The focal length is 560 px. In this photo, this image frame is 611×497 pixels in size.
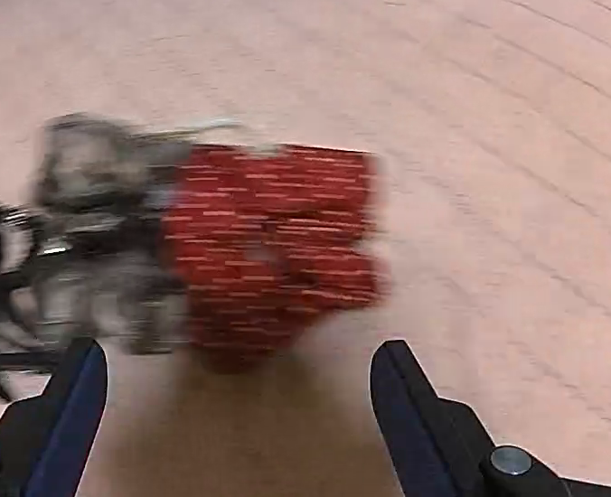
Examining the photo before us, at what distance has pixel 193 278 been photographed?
19.2cm

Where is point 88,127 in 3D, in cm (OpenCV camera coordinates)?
(-9.2, -5.1, 21.9)

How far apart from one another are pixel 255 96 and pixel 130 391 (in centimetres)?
17.1

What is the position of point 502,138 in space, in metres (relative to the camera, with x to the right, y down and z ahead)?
(0.096, -0.051, 0.253)

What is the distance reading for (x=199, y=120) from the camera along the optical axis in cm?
29.8

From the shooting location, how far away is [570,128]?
0.246 m

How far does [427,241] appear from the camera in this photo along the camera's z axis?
0.769 ft

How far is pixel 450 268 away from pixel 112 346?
150mm

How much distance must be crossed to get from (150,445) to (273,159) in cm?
12.4

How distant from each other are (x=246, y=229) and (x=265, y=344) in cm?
4.5

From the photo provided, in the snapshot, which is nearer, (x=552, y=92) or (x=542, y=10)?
(x=552, y=92)

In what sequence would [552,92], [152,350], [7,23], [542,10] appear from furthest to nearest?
[7,23], [542,10], [552,92], [152,350]

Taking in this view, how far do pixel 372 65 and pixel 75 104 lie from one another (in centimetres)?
18.9

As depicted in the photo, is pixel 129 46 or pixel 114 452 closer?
pixel 114 452

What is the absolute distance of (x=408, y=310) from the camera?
0.221 meters

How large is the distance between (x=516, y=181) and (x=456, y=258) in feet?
0.160

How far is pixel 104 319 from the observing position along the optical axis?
0.210 metres

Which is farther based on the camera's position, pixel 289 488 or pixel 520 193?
pixel 520 193

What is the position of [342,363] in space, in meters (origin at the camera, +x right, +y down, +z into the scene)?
(0.015, 0.045, 0.214)

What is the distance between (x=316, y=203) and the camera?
0.205 metres

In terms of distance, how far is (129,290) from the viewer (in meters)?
0.212

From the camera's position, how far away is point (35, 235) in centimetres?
27.4

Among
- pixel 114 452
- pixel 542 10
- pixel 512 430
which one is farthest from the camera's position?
pixel 542 10
